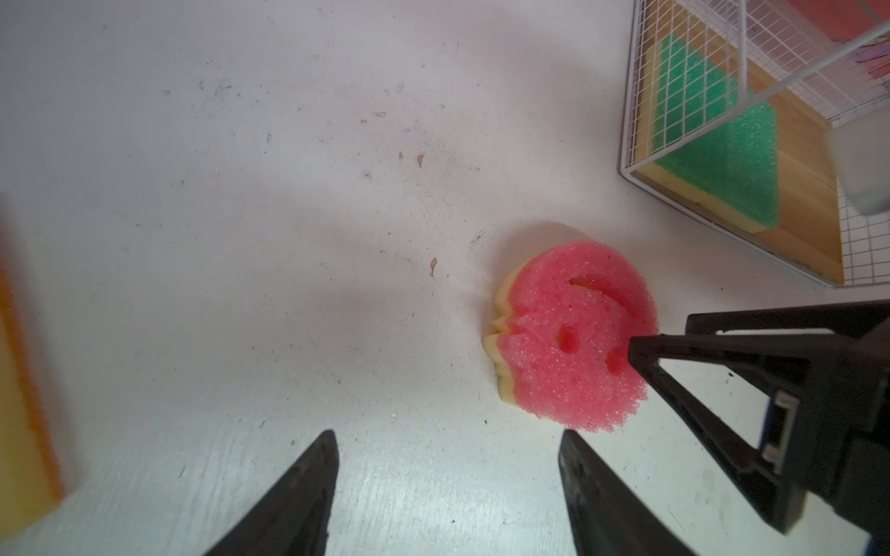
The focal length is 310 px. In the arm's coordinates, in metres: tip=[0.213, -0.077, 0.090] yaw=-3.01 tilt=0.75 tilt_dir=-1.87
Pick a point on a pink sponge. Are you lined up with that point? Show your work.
Pink sponge: at (573, 304)
Going straight down, the gripper lands at: (393, 401)
Error right in the image ≈ 0.095 m
Error up in the image ≈ 0.049 m
Image right, in the arm's axes = (cos(yaw), sin(yaw)) = (cos(-3.01), sin(-3.01)) = (-0.991, -0.131)
Image up, in the arm's axes = (-sin(yaw), cos(yaw)) = (0.131, -0.991)
Move = error right × image right + error up × image up = 0.095 × (-0.991, -0.131) + 0.049 × (0.131, -0.991) = (-0.088, -0.061) m
Target = tip + move = (0.213, -0.077) + (-0.088, -0.061) = (0.125, -0.138) m
Length of the move = √((-0.088)² + (-0.061)²) = 0.107 m
Lined up (within 0.02 m)? 0.107 ≥ 0.02, so no
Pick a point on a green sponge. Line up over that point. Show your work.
Green sponge: at (727, 163)
Going straight down, the gripper lands at: (393, 401)
Error right in the image ≈ 0.255 m
Error up in the image ≈ 0.159 m
Image right, in the arm's axes = (cos(yaw), sin(yaw)) = (cos(-3.01), sin(-3.01)) = (-0.991, -0.131)
Image up, in the arm's axes = (-sin(yaw), cos(yaw)) = (0.131, -0.991)
Move = error right × image right + error up × image up = 0.255 × (-0.991, -0.131) + 0.159 × (0.131, -0.991) = (-0.232, -0.191) m
Target = tip + move = (0.213, -0.077) + (-0.232, -0.191) = (-0.019, -0.268) m
Length of the move = √((-0.232)² + (-0.191)²) = 0.301 m
Lined up before moving (within 0.02 m)? 0.301 ≥ 0.02, so no
